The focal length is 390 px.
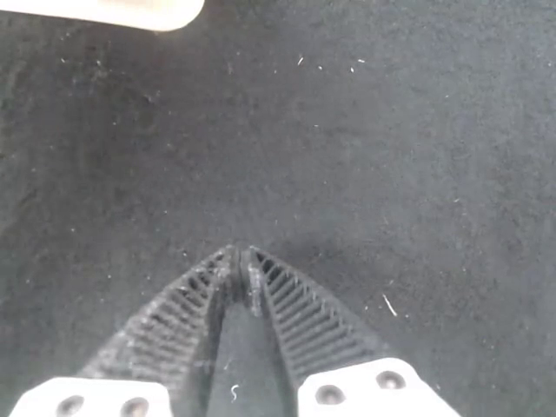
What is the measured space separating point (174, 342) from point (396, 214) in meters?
0.102

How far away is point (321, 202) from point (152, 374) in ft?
0.308

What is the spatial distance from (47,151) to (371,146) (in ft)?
0.415

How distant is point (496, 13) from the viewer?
0.580 feet

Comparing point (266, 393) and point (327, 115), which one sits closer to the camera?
point (266, 393)

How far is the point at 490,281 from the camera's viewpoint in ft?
0.508

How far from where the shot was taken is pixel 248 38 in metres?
0.166

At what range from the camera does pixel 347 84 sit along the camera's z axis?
165 mm

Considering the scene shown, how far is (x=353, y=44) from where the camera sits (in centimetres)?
16.9

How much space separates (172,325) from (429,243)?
0.106 meters

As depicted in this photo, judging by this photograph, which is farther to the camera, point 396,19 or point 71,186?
point 396,19

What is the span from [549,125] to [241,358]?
0.159 metres

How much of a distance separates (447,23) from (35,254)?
0.192 meters

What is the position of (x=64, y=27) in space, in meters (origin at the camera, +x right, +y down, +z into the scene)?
(-0.084, -0.071, 0.161)

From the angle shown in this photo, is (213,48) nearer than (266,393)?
No

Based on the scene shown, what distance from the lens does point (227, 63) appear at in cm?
16.3

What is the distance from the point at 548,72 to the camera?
0.173 metres

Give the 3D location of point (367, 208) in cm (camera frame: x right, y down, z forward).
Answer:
(3.7, 0.2, 15.6)

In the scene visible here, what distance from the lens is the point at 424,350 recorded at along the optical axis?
0.148m

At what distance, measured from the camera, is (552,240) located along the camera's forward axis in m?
0.160

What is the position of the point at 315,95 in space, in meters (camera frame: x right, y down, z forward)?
(0.018, -0.044, 0.163)
